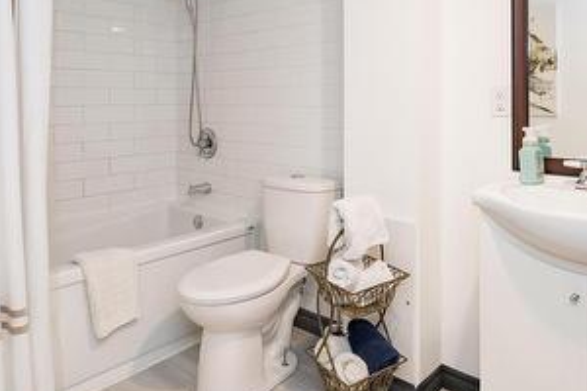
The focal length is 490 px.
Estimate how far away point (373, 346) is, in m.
1.897
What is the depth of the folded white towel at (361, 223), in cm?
190.1
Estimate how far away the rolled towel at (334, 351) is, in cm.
194.3
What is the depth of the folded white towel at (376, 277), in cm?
186.9
